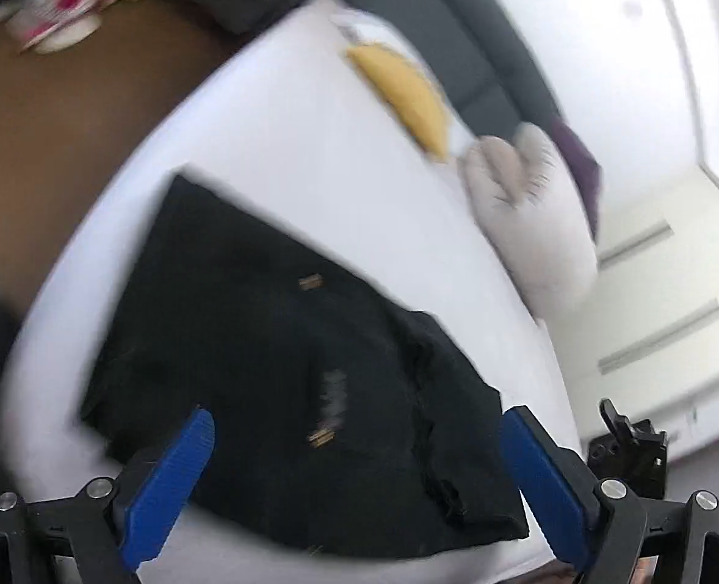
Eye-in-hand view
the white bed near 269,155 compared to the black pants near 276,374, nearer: black pants
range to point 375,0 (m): 1.385
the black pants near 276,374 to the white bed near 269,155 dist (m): 0.300
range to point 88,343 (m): 0.185
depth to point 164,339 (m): 0.204
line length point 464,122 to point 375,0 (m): 0.782
